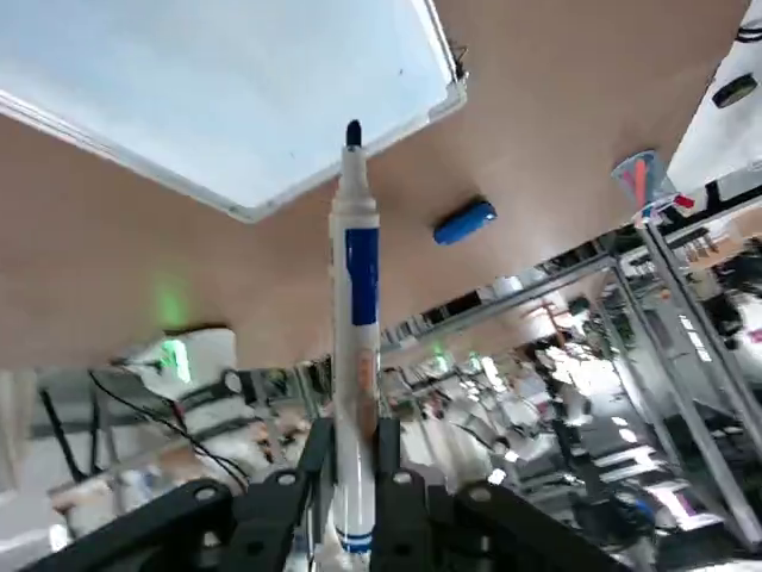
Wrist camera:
Does the marker at (354, 346) stretch wider than 0.03 m? Write 1 for yes and 0 for no.
0
Guess how far the marker at (354, 346) is from the lens.
0.132 m
Compute the real length of the marker at (354, 346).
0.128 m
